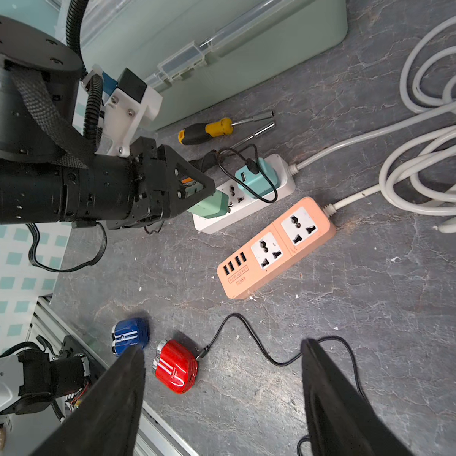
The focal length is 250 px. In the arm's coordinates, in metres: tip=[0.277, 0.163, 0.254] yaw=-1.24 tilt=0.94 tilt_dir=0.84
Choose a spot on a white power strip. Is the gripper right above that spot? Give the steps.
White power strip: pixel (246, 205)
Where the gripper would land: (340, 330)
Error right in the picture: about -0.095 m
Error up in the picture: about 0.150 m
Picture right, in the arm's axes = (cos(yaw), sin(yaw)) = (cos(-1.24), sin(-1.24)) = (0.325, -0.946)
Picture up, in the arm's axes = (-sin(yaw), cos(yaw)) = (0.946, 0.325)
Move = error right * picture right + error up * picture up = -0.095 * (0.325, -0.946) + 0.150 * (0.946, 0.325) = (0.111, 0.139) m
New position = tip + move = (0.277, 0.163) + (0.111, 0.139) = (0.388, 0.302) m
Distance to move = sqrt(0.111^2 + 0.139^2) = 0.178 m
Lined up (within 0.02 m)? 0.178 >= 0.02, so no
